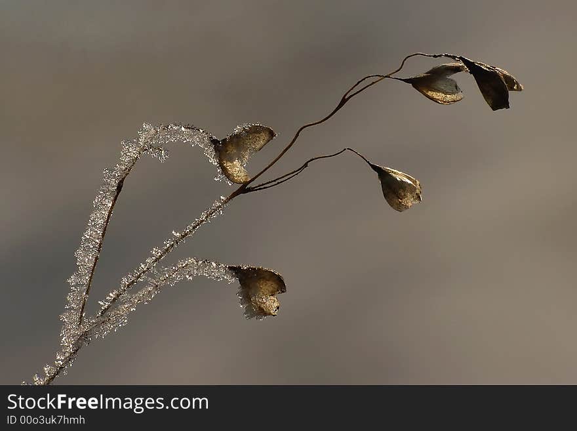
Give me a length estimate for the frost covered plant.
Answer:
Approximately 7.8 centimetres.
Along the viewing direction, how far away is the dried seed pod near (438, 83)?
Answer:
Approximately 10.7 centimetres.
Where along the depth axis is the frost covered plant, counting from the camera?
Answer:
Approximately 10.8 centimetres.
